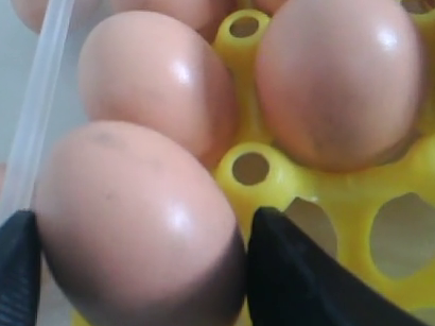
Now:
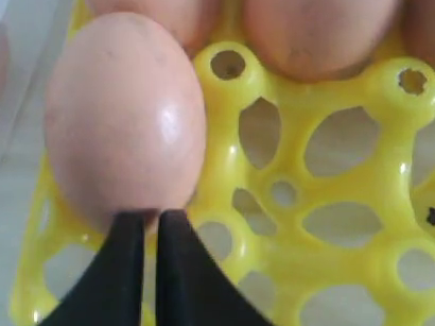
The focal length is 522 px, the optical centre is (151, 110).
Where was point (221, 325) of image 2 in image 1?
on the gripper
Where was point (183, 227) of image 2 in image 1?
on the gripper
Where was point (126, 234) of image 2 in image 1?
on the gripper
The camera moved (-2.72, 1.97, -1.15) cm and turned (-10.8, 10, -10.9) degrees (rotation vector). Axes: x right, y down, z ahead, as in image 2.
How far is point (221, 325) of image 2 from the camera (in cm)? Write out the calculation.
Same point in image 1: it moves with the camera, so can't triangulate
Estimated depth ≈ 7.3 cm
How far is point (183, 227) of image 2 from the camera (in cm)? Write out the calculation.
Same point in image 1: it moves with the camera, so can't triangulate
Estimated depth ≈ 10.6 cm
